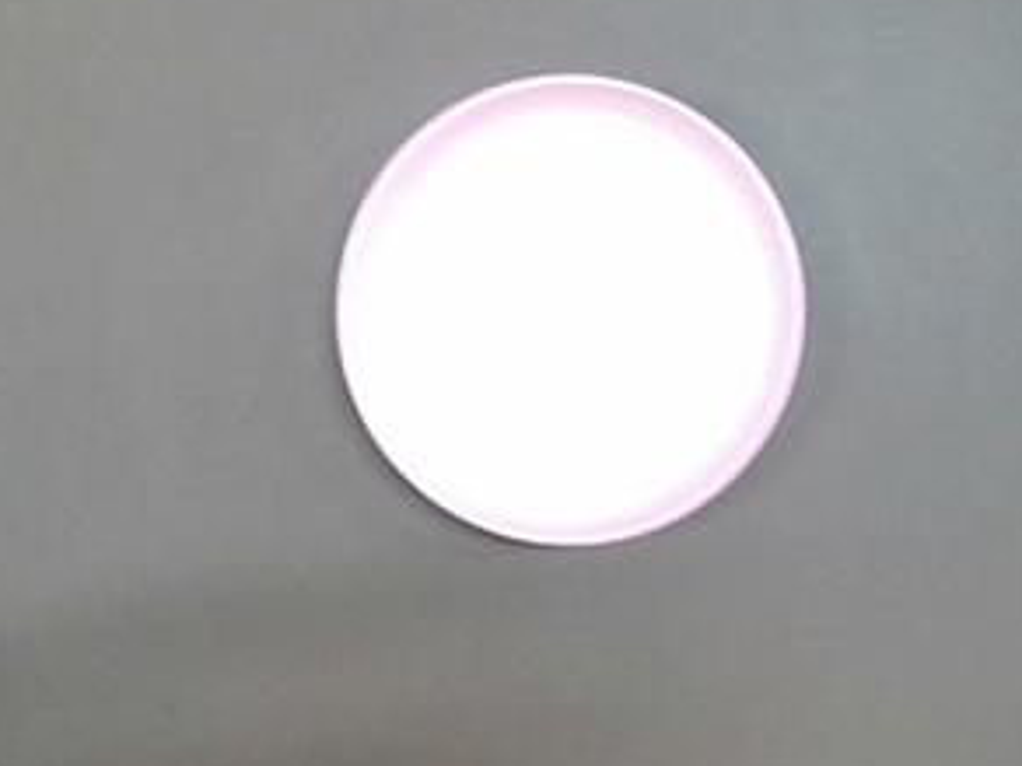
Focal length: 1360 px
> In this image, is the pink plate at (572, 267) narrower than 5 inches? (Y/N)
N
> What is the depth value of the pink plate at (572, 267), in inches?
23.2
